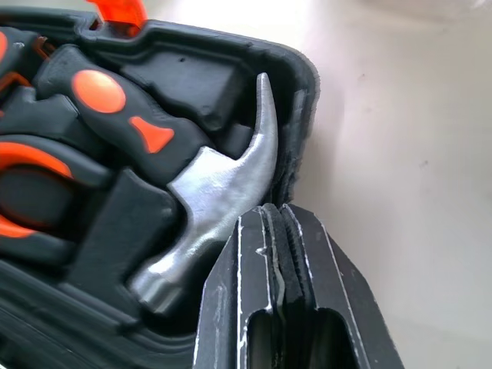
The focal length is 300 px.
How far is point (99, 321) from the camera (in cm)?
9.8
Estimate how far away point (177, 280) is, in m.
0.10
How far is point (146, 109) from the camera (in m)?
0.12
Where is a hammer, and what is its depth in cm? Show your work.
Location: (217, 187)
Edges: (138, 298), (275, 110)
Apparent size = √((275 - 138)² + (298 - 110)²) = 233 px
Real size ≈ 7.8 cm
Distance from the camera = focal length × real size / apparent size = 300 × 7.8 / 233 = 10.0 cm
